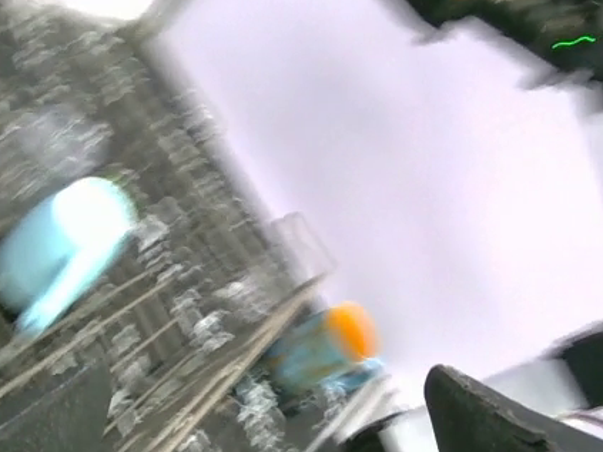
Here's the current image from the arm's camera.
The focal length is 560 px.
* **the light blue mug located at x=62, y=253 horizontal side vs hand:** Left
